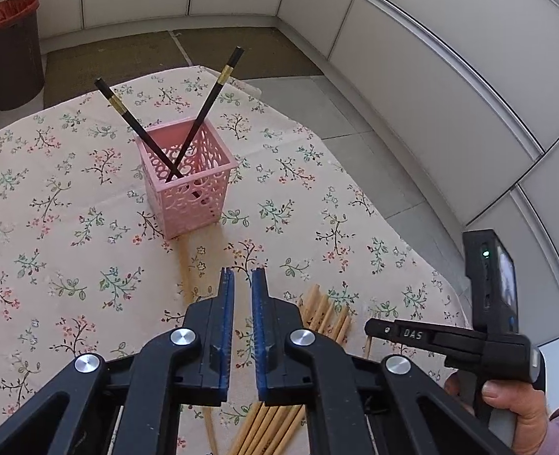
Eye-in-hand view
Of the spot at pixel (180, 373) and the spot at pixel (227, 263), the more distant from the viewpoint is the spot at pixel (227, 263).
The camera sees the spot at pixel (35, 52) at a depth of 0.569 m.
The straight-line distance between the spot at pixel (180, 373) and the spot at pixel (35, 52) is 0.996 m.
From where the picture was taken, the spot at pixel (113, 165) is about 0.342 m away.
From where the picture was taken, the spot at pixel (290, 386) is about 0.070 m away.
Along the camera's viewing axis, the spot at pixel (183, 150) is 0.295 m out.
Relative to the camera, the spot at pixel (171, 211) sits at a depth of 0.278 m.
